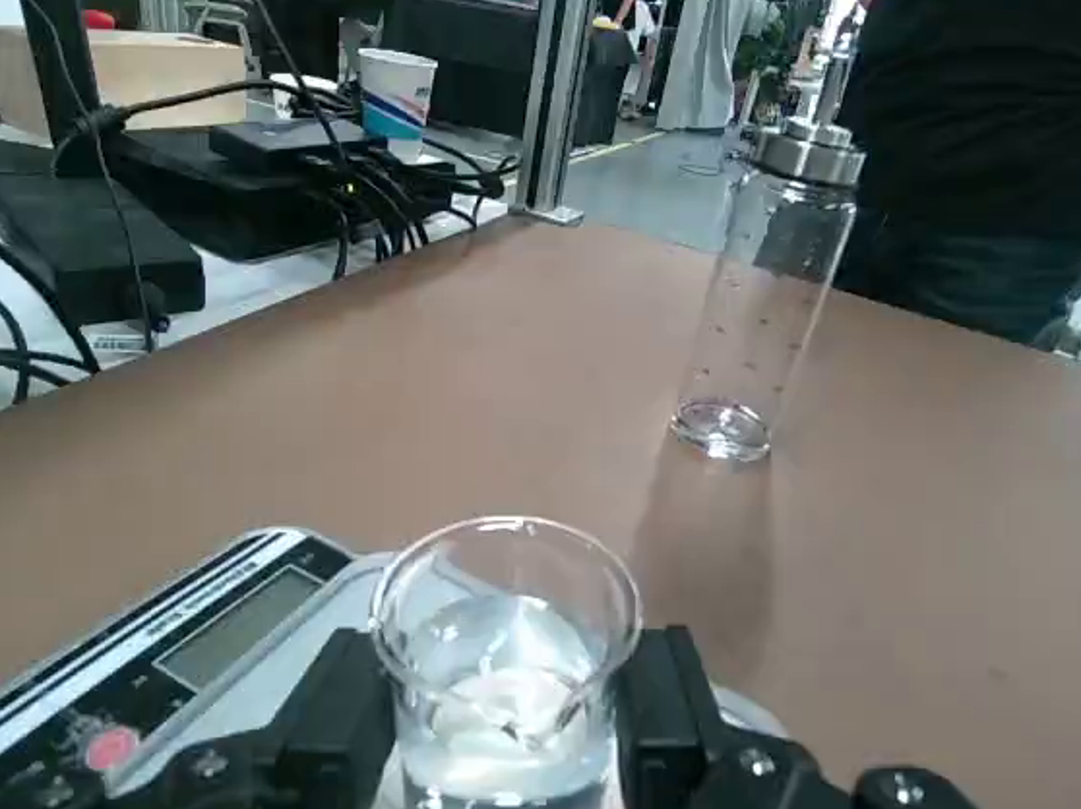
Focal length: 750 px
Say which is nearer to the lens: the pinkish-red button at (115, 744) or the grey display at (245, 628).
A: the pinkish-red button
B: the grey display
A: the pinkish-red button
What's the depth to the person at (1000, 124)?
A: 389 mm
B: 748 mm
B: 748 mm
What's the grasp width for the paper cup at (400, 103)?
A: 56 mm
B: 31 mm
A: 56 mm
